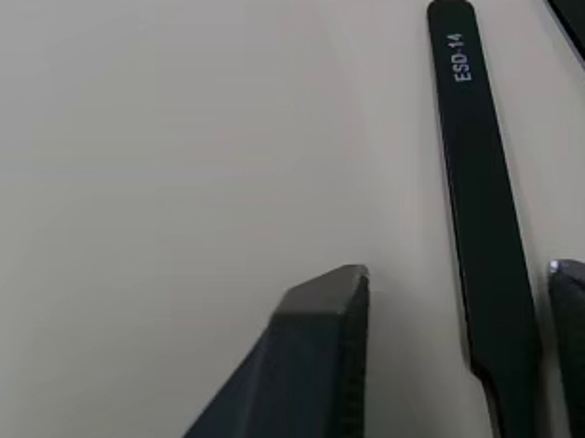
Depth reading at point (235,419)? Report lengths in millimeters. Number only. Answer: 67
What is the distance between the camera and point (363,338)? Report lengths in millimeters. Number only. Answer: 87
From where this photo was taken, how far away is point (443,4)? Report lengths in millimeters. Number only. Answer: 125
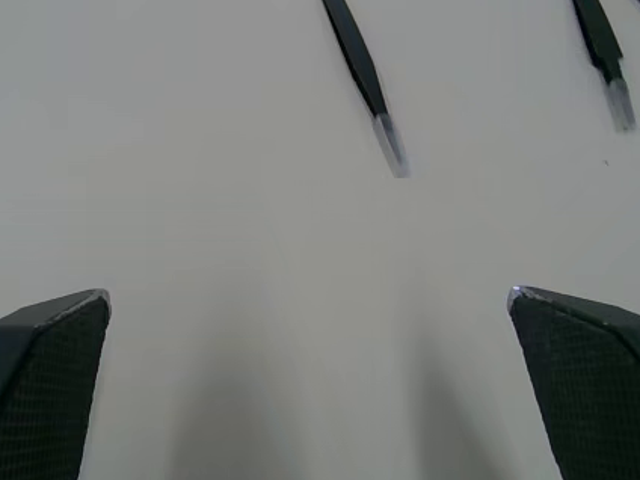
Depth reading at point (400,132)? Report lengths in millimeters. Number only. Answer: 179
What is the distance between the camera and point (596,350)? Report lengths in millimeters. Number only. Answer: 80
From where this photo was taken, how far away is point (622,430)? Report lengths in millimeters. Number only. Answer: 75
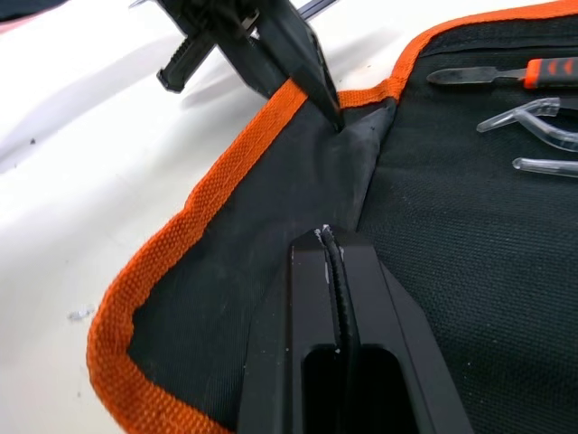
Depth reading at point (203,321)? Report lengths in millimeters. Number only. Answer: 92
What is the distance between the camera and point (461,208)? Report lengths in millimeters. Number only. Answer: 105
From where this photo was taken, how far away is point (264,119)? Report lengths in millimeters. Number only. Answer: 136
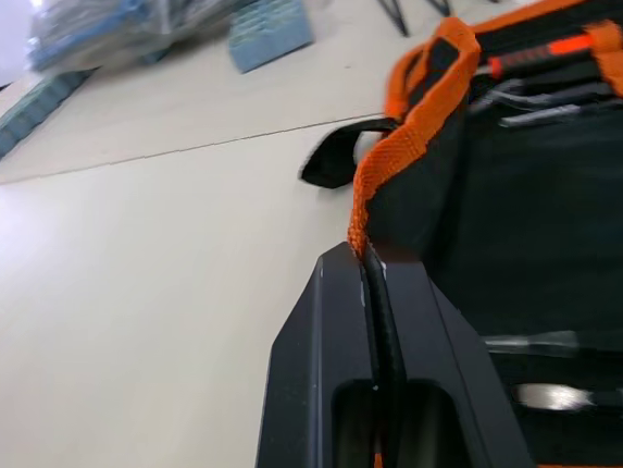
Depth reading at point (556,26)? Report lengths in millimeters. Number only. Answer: 214
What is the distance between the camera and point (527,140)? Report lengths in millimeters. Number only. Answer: 177
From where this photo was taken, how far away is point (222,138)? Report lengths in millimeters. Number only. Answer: 288
